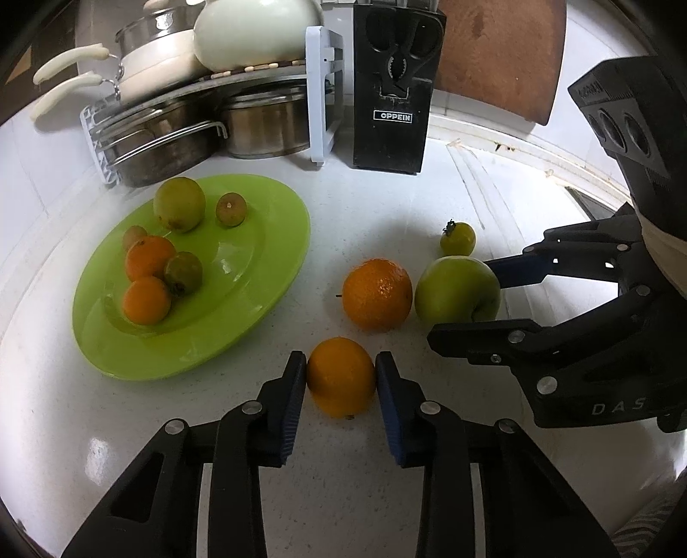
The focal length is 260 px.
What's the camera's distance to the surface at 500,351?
Estimated at 8.8 centimetres.
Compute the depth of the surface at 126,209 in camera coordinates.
The depth is 26.1 centimetres.
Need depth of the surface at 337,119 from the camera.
The depth is 35.3 centimetres.
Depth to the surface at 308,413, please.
Estimated at 12.4 centimetres.
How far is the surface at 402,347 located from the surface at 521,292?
About 11.6 centimetres, straight-line.
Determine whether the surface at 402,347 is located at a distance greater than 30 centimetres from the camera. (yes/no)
no
